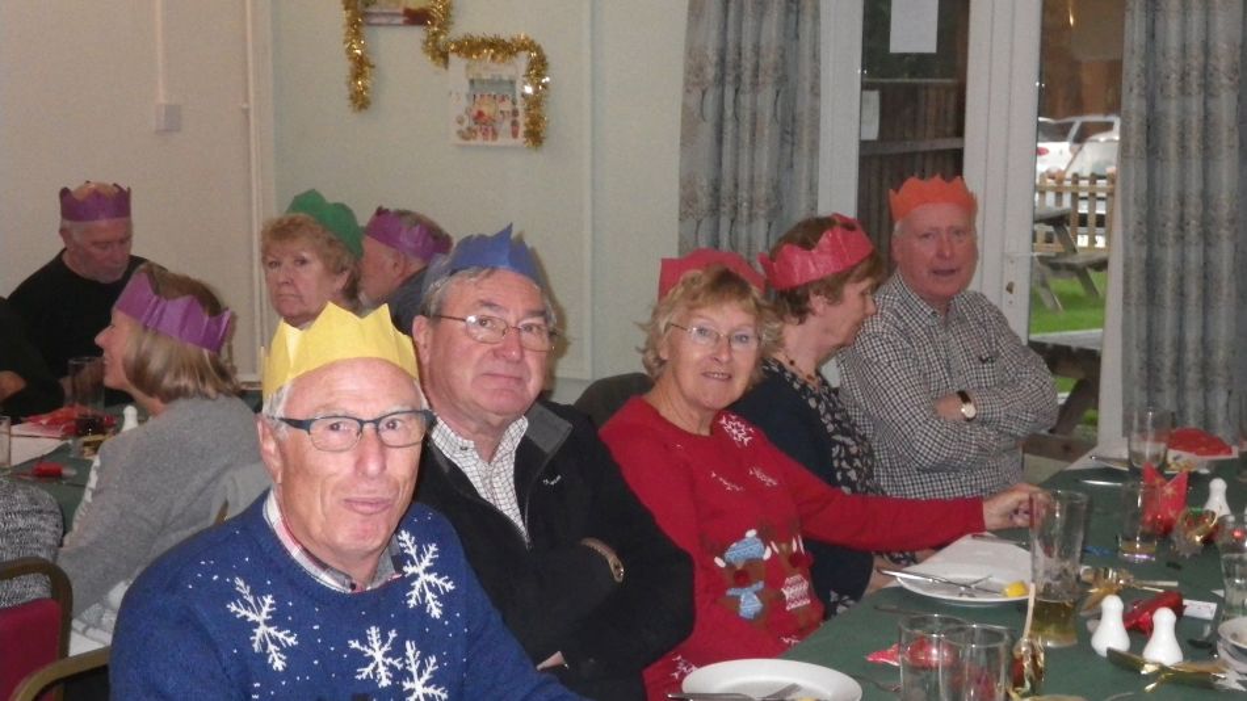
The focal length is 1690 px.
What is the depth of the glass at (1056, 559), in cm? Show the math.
Opposite edges: (1062, 490), (1048, 647)
True size ≈ 21.2 cm
Apparent size = √((1062 − 1048)² + (647 − 490)²) = 158 px
Depth = focal length × true size ÷ apparent size = 1690 × 21.2 ÷ 158 = 226.8 cm
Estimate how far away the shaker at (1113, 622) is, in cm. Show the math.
Opposite edges: (1109, 594), (1118, 650)
True size ≈ 7.5 cm
Apparent size = √((1118 − 1109)² + (650 − 594)²) = 57 px
Depth = focal length × true size ÷ apparent size = 1690 × 7.5 ÷ 57 = 222.4 cm
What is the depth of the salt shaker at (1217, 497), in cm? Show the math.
Opposite edges: (1214, 478), (1220, 518)
True size ≈ 7.0 cm
Apparent size = √((1220 − 1214)² + (518 − 478)²) = 40 px
Depth = focal length × true size ÷ apparent size = 1690 × 7.0 ÷ 40 = 295.8 cm
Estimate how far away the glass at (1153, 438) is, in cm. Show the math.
Opposite edges: (1150, 407), (1150, 466)
True size ≈ 12.0 cm
Apparent size = 466 − 407 = 59 px
Depth = focal length × true size ÷ apparent size = 1690 × 12.0 ÷ 59 = 343.7 cm
